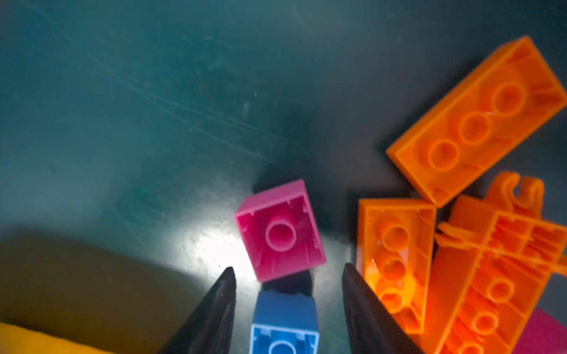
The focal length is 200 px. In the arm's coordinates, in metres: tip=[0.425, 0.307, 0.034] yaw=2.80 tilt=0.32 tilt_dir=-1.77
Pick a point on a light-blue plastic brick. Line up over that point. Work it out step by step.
Light-blue plastic brick: pixel (283, 319)
Where the gripper would land: (284, 254)
Gap right in the picture ≈ 0.000 m
Gap up in the picture ≈ -0.019 m
Picture right, in the arm's axes = (cos(yaw), sin(yaw)) = (cos(2.80), sin(2.80)) = (-0.942, 0.335)
Picture up, in the arm's axes = (-sin(yaw), cos(yaw)) = (-0.335, -0.942)
Move = gap right × picture right + gap up × picture up = 0.000 × (-0.942, 0.335) + (-0.019) × (-0.335, -0.942) = (0.006, 0.018) m
Goal = tip + move = (0.425, 0.307) + (0.006, 0.018) = (0.431, 0.325) m
Distance to move = √(0.006² + 0.018²) = 0.019 m
Lined up before moving (within 0.02 m)? 0.019 < 0.02, so yes
